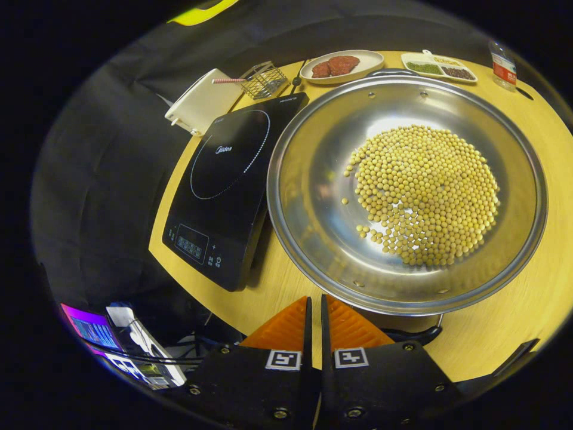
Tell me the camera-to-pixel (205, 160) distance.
About 31.2cm
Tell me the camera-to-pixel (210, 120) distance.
About 40.3cm
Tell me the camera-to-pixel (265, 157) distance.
About 23.3cm
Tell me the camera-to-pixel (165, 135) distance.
About 73.0cm
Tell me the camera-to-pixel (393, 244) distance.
About 16.0cm
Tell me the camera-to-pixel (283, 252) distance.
About 23.3cm
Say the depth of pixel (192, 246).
About 26.6cm
